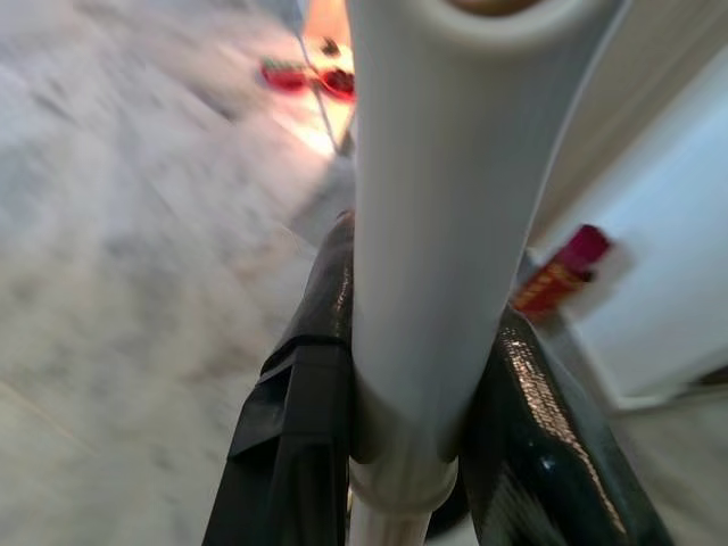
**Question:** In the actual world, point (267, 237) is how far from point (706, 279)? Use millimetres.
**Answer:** 869 mm

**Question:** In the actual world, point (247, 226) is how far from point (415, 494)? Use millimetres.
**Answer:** 983 mm

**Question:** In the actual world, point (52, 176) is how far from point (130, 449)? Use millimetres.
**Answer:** 560 mm

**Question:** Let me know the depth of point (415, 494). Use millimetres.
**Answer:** 80 mm

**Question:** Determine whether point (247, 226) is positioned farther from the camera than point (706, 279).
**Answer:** yes

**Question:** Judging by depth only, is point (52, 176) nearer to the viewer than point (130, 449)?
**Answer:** no

